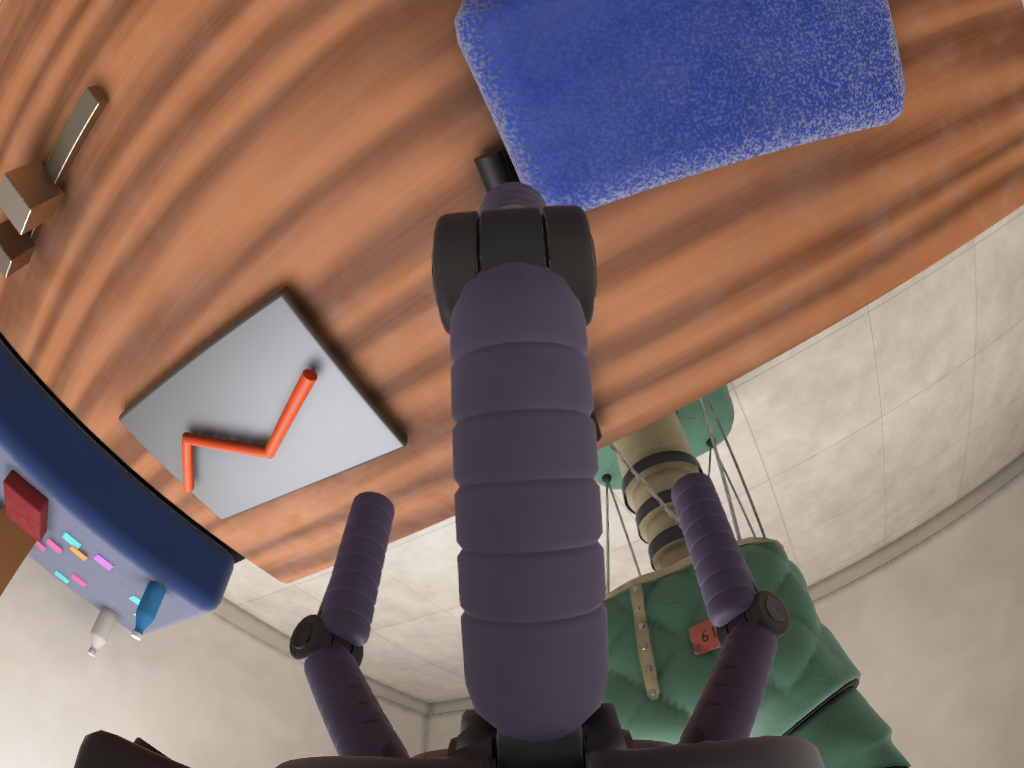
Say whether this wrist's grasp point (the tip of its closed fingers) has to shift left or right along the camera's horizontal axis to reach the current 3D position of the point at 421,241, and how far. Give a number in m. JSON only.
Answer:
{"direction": "left", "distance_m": 0.063}

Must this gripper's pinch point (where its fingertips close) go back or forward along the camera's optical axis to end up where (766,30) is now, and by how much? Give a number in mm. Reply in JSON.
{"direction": "forward", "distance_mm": 51}

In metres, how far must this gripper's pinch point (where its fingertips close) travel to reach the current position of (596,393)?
0.253

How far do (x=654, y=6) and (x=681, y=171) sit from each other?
0.090m

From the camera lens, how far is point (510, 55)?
0.199 meters

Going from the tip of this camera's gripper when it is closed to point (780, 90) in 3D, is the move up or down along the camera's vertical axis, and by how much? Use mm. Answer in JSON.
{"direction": "up", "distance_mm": 166}

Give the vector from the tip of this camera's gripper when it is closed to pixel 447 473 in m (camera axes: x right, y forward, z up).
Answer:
(-0.061, 0.295, -0.068)

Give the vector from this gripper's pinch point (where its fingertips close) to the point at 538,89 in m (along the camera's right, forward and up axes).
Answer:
(0.009, 0.077, 0.153)

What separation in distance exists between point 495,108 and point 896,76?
0.788ft

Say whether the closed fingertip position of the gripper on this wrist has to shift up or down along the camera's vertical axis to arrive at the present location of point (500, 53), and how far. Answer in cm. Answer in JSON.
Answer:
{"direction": "up", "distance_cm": 16.9}

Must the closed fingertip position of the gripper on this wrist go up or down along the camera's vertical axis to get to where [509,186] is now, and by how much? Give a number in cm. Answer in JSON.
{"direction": "up", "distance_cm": 4.9}

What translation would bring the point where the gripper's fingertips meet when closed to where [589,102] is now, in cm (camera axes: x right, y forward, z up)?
(3.4, 8.0, 14.9)

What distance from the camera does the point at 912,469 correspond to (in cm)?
163.1

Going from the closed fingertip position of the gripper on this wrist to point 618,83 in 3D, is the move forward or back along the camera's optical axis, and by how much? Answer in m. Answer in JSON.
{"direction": "forward", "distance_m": 0.074}

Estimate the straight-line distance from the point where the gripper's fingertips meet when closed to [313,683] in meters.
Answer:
0.087

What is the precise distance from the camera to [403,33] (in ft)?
0.747

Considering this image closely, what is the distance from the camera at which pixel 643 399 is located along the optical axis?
0.382m

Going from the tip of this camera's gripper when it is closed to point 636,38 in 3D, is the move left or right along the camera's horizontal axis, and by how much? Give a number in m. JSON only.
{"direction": "right", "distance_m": 0.056}

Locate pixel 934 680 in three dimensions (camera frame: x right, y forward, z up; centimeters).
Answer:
(192.7, 136.1, -135.2)

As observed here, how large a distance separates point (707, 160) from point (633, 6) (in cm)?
9.1
